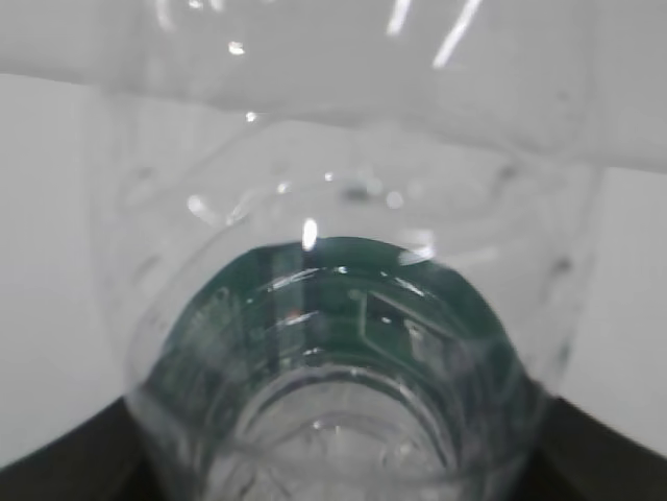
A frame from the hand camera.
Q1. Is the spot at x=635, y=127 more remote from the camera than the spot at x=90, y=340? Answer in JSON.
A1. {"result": true}

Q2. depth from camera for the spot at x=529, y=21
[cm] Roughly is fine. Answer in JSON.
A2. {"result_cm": 34}

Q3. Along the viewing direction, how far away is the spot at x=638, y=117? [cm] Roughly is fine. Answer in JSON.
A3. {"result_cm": 37}

